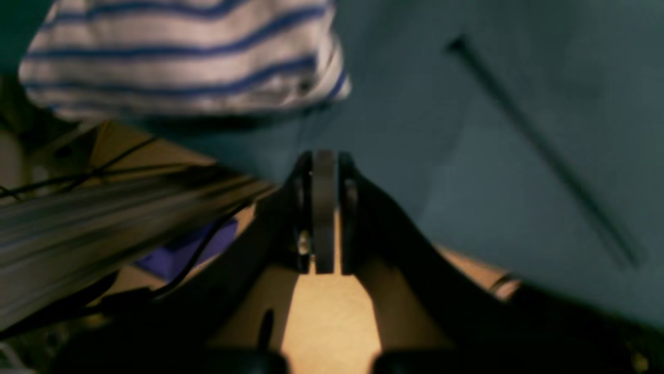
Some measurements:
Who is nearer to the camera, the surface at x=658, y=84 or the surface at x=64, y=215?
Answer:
The surface at x=658, y=84
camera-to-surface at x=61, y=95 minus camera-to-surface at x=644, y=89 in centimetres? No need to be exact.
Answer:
3 centimetres
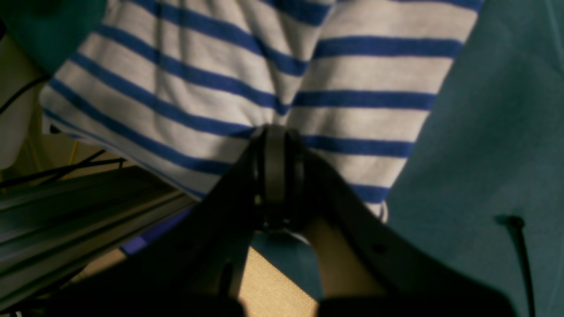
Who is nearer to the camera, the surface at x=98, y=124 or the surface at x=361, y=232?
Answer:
The surface at x=361, y=232
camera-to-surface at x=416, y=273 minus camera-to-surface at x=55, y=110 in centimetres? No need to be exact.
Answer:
-10 centimetres
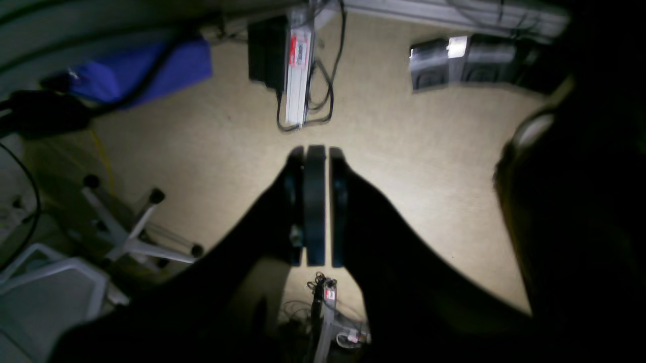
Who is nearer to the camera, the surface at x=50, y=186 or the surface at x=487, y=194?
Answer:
The surface at x=487, y=194
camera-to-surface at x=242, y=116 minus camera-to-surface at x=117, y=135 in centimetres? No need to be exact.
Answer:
-20 centimetres
